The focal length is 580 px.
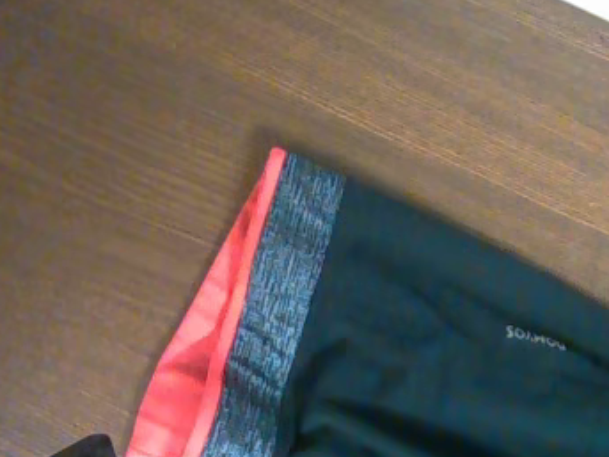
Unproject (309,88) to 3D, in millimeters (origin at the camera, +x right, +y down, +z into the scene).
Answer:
(5, -88, 371)

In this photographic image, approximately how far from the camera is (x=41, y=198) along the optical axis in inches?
14.14

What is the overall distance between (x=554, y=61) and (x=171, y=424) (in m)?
0.329

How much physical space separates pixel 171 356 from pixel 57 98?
167mm

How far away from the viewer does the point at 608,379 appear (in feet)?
1.070

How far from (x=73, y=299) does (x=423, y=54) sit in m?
0.258

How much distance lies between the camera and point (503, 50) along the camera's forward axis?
375mm

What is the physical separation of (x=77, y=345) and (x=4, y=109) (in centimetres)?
14.5

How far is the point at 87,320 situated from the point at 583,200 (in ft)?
1.010

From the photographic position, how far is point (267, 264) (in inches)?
13.03

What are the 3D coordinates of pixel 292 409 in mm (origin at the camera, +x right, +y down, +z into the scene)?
(-6, 100, 319)

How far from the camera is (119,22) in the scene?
0.382 m

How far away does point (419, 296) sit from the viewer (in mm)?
338

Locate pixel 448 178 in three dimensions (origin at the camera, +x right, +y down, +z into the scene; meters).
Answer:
(0.091, -0.032, 0.357)

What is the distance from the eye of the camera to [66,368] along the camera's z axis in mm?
339

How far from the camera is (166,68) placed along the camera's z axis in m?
0.375

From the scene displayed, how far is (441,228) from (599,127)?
0.435 ft

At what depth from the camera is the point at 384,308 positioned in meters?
0.335
